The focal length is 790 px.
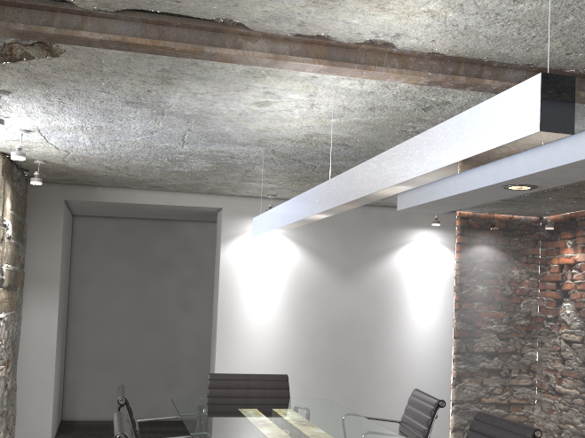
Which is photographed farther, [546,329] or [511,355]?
[511,355]

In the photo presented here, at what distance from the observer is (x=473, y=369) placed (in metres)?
6.70

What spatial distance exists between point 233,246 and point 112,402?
7.38 ft

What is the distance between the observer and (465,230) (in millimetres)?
7062

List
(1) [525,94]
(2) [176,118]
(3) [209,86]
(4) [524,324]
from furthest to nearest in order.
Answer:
(4) [524,324] → (2) [176,118] → (3) [209,86] → (1) [525,94]

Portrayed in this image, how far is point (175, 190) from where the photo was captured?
666 cm

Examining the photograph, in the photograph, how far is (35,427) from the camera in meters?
6.32

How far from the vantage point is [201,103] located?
3.59m

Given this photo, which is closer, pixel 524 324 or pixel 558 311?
pixel 558 311

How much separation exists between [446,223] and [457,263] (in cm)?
39

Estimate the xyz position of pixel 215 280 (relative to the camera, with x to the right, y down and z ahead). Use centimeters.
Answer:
(-68, 55, 701)

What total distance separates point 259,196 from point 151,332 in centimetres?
206

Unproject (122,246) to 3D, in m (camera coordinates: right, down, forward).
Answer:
(-1.70, 0.28, 7.93)

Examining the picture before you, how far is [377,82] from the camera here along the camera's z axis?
3101mm

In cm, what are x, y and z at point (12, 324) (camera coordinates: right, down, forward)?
(-204, 78, 580)

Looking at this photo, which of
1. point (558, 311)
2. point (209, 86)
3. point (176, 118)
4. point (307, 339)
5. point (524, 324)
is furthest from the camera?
point (307, 339)

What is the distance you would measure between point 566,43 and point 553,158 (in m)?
1.56

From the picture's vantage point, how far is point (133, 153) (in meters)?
4.98

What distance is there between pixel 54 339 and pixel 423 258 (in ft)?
10.8

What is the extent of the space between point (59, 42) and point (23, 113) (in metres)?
1.60

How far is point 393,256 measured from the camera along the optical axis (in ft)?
23.3

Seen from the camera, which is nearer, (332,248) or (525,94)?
(525,94)

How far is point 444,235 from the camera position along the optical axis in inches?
285
